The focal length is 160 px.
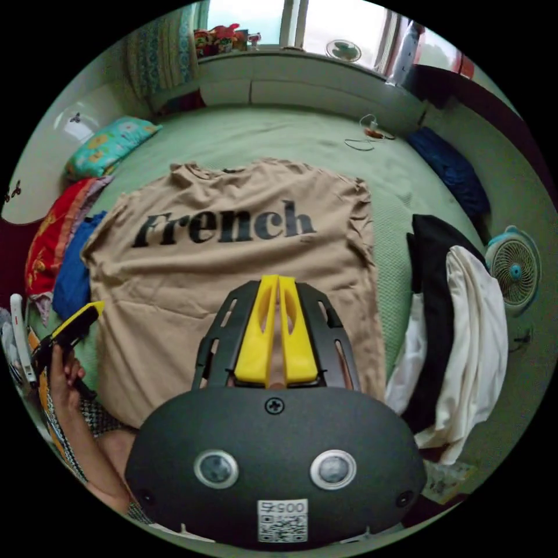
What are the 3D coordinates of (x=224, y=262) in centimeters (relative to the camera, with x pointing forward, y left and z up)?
(23.4, 8.3, 2.8)

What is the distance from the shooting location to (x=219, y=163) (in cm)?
32.8

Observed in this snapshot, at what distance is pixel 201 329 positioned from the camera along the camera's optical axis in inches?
7.90

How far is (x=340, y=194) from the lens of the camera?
0.30 m

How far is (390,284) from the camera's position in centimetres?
22.9

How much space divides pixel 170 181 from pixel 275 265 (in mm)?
343

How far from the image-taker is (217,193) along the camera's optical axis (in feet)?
0.90

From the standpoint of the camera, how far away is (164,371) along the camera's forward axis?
0.18 meters

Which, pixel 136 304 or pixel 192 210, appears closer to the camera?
pixel 136 304

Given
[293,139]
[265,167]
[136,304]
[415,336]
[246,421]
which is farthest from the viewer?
[293,139]

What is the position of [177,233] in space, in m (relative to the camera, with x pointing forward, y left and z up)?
(0.242, 0.177, 0.082)

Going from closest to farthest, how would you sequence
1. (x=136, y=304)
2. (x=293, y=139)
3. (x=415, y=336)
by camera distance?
(x=415, y=336)
(x=136, y=304)
(x=293, y=139)

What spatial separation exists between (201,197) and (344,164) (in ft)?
1.28

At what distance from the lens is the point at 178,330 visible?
0.20m

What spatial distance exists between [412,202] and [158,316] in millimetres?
632

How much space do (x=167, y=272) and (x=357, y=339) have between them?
301 mm

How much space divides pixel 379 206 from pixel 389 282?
0.19 metres

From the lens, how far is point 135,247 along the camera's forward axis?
0.23 m

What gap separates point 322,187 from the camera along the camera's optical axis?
30.8 centimetres

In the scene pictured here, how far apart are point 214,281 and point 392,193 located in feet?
1.54

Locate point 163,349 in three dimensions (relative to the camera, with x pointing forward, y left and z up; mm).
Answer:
(186, 169, -99)

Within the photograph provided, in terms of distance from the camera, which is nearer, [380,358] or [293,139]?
[380,358]

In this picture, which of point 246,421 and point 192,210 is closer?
point 246,421
